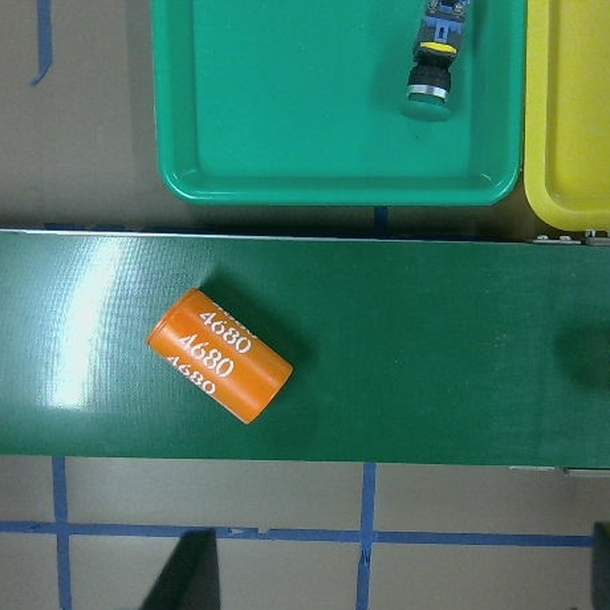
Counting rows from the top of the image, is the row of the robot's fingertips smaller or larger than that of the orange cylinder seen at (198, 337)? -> larger
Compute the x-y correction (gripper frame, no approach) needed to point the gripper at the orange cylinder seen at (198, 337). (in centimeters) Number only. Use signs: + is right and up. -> (-11.0, 2.1)
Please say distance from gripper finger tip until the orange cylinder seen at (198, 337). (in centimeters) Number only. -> 25.1
